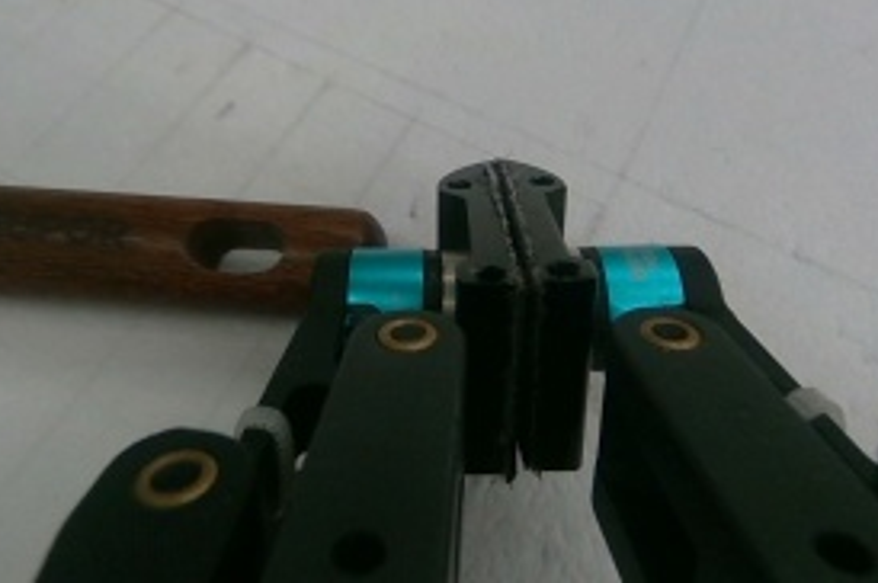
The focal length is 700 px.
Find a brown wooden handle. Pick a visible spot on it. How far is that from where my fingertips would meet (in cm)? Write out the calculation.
Where the fingertips would meet: pixel (478, 238), depth ≈ 11.2 cm
Brown wooden handle: pixel (36, 241), depth ≈ 10.9 cm
Ahead = object depth - fingertip depth = 10.9 - 11.2 = -0.3 cm
Right of the fingertips ≈ -6.9 cm
Down from the fingertips ≈ 0.0 cm
Straight-line distance = √(ahead² + right² + down²) = √((-0.3)² + (-6.9)² + 0.0²) = 6.9 cm
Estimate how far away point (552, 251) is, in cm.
7.6
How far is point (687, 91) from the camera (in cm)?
14.3
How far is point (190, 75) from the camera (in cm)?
13.9
